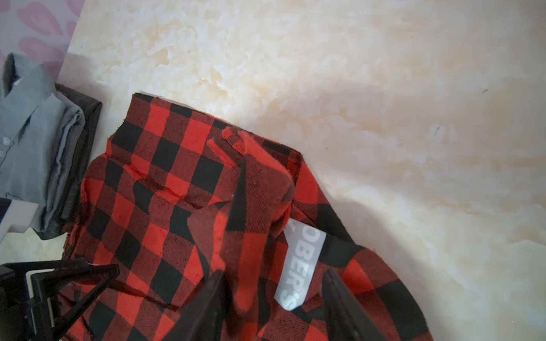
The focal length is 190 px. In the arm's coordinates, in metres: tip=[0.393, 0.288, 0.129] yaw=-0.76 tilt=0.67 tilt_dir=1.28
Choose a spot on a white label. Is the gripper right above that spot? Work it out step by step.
White label: pixel (301, 266)
Spot straight below the gripper: (302, 239)
Gap right in the picture: about -0.001 m
Gap up in the picture: about -0.023 m
Picture right, in the arm's axes = (cos(yaw), sin(yaw)) = (cos(-0.76), sin(-0.76)) = (0.725, -0.689)
Picture up, in the arm's axes = (-sin(yaw), cos(yaw)) = (0.689, 0.725)
Move = gap right * picture right + gap up * picture up = -0.001 * (0.725, -0.689) + (-0.023) * (0.689, 0.725) = (-0.017, -0.016) m
Goal = tip + move = (0.393, 0.288) + (-0.017, -0.016) = (0.376, 0.272) m
Length of the move = sqrt((-0.017)^2 + (-0.016)^2) = 0.023 m
Lined up (within 0.02 m)? 0.023 >= 0.02, so no
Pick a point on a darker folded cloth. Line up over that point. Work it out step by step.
Darker folded cloth: pixel (85, 133)
Spot straight below the gripper: (302, 239)
Gap right in the picture: about -0.362 m
Gap up in the picture: about 0.139 m
Picture right, in the arm's axes = (cos(yaw), sin(yaw)) = (cos(-0.76), sin(-0.76)) = (0.725, -0.689)
Picture up, in the arm's axes = (-sin(yaw), cos(yaw)) = (0.689, 0.725)
Move = gap right * picture right + gap up * picture up = -0.362 * (0.725, -0.689) + 0.139 * (0.689, 0.725) = (-0.167, 0.350) m
Goal = tip + move = (0.393, 0.288) + (-0.167, 0.350) = (0.226, 0.638) m
Length of the move = sqrt((-0.167)^2 + 0.350^2) = 0.388 m
Lined up before the move (within 0.02 m)? 0.388 >= 0.02, so no
